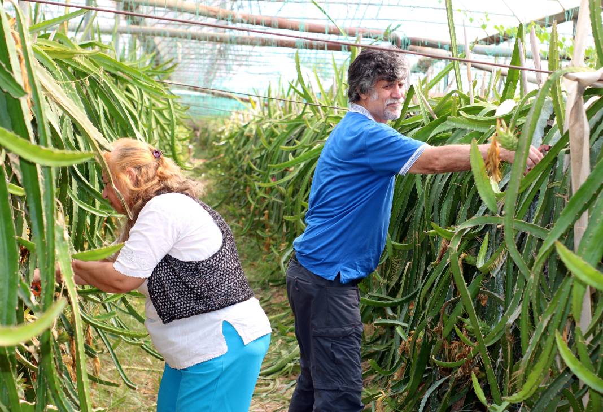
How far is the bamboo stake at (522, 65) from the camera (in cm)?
174.3
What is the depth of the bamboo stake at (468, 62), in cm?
213.3
